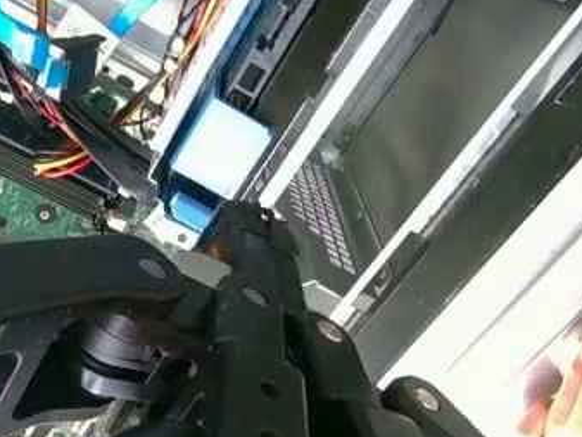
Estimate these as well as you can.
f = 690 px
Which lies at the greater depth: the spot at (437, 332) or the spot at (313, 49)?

the spot at (437, 332)

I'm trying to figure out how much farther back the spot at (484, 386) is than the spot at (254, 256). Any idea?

33.0 centimeters

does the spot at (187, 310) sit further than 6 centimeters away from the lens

yep

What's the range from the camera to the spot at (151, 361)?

10.6 centimeters

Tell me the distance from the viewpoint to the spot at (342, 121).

37.4 centimeters

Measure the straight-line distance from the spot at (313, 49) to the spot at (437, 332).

28.2 centimeters

